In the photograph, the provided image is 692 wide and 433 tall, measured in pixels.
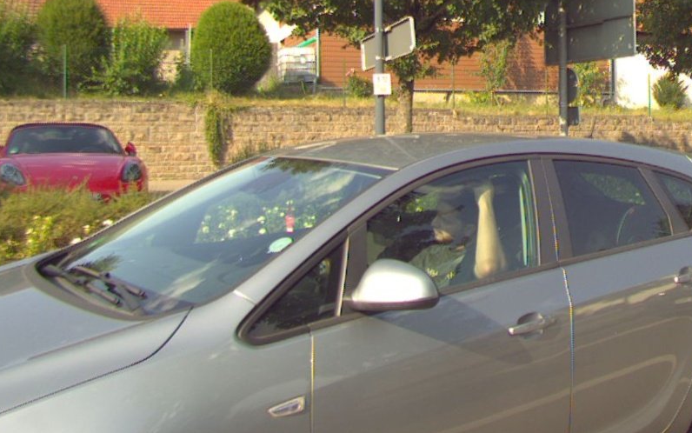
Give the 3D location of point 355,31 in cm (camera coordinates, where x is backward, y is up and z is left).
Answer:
(-1320, 272, -15)

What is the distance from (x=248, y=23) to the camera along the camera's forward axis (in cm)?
2309

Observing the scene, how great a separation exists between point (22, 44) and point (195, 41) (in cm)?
411

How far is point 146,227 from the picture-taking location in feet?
12.2

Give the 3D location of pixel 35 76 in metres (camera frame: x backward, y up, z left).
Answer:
(-22.64, 3.38, 7.50)

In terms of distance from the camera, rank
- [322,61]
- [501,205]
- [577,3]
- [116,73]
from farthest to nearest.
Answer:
[322,61]
[116,73]
[577,3]
[501,205]

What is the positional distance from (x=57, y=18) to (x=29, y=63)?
49.0 inches

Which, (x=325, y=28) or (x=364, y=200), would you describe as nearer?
(x=364, y=200)

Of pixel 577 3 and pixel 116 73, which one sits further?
pixel 116 73

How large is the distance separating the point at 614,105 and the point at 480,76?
4.98 metres

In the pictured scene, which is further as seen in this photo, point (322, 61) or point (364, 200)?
point (322, 61)

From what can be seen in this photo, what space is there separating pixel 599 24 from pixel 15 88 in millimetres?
14589

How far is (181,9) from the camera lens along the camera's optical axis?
39.1 metres

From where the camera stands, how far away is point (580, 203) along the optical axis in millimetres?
3859

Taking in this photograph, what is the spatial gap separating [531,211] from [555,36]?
12658 millimetres

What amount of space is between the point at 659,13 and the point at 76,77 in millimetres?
14307

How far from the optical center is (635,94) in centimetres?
2880

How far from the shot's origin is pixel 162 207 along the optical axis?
3.79 m

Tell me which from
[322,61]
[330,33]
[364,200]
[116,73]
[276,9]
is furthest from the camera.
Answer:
[322,61]

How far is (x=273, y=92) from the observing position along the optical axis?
82.3ft

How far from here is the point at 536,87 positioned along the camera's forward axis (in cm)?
2777

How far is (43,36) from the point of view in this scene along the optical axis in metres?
22.4

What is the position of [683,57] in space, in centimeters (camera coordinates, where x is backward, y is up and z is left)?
(-1803, 334, -746)
